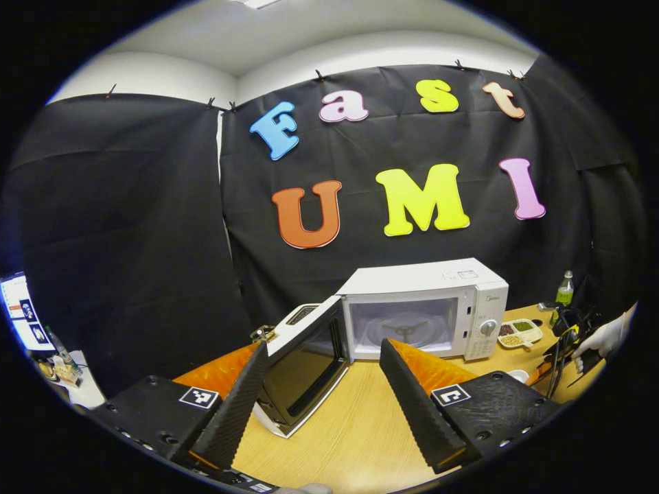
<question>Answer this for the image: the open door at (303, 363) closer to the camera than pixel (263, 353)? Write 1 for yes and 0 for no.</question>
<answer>0</answer>
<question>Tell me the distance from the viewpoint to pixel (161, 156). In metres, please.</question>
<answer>0.669 metres</answer>
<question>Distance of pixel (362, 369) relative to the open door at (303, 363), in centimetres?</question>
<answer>22.3 centimetres</answer>
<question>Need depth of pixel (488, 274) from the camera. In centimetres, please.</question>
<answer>41.3 centimetres</answer>
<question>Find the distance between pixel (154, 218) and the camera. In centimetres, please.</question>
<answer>66.4 centimetres</answer>
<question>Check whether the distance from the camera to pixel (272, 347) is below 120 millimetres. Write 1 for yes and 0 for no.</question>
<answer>0</answer>
